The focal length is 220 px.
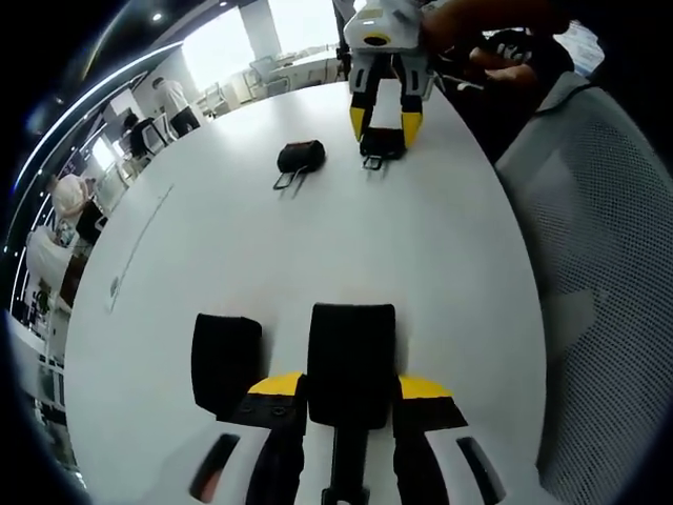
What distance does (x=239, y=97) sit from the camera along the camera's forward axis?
2.77 metres

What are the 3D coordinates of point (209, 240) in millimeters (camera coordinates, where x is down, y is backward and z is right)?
(-32, -230, -162)

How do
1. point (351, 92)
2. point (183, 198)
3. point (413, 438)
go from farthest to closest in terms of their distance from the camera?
1. point (183, 198)
2. point (351, 92)
3. point (413, 438)

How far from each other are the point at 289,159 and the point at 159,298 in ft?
0.78

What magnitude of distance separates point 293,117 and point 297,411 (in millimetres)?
478

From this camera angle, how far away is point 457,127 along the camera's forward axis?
0.893 ft

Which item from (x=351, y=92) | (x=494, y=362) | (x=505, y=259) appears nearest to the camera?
(x=494, y=362)

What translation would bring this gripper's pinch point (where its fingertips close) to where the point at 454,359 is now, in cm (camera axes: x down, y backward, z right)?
(0.5, -1.7, 7.2)

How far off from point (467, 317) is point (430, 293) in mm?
34

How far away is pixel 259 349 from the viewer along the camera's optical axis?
0.16m

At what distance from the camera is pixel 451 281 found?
0.526ft

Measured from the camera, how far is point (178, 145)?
0.53 metres

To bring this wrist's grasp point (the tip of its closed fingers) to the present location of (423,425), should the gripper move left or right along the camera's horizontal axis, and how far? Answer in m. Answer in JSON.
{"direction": "right", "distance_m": 0.024}

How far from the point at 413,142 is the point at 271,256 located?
234mm

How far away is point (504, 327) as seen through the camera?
13.4cm

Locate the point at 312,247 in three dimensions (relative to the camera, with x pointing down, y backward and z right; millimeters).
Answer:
(-18, -197, -29)

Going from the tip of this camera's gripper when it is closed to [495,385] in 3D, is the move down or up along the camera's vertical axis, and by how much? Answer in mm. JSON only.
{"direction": "down", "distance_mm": 25}

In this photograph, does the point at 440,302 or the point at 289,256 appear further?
the point at 289,256

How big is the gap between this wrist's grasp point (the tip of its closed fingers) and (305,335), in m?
0.06

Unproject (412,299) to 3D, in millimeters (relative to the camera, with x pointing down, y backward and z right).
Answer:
(24, -159, 50)

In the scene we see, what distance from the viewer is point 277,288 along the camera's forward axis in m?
0.18

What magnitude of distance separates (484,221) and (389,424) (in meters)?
0.19

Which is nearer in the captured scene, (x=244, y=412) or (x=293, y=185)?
(x=244, y=412)

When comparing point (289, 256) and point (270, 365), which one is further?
point (289, 256)

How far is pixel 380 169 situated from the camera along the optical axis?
0.774ft

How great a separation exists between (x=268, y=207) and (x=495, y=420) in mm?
293

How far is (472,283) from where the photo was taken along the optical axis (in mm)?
156
